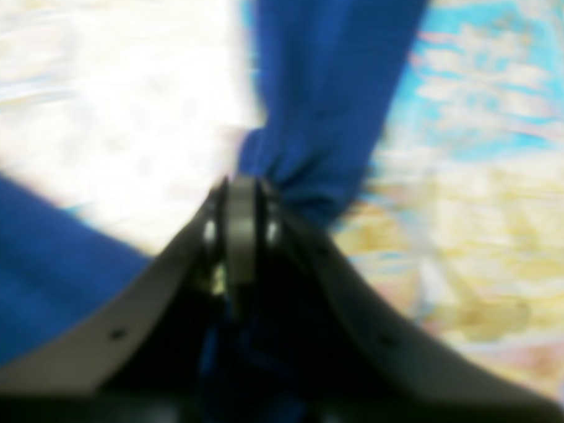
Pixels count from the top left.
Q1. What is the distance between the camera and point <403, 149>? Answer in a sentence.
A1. I'd estimate 18.7 centimeters.

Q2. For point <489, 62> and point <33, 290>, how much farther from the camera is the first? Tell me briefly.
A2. Around 3.2 centimeters deeper.

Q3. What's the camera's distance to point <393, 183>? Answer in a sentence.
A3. The camera is 18.7 centimeters from point <393, 183>.

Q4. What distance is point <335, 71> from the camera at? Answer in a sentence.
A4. It's 16.7 centimeters away.

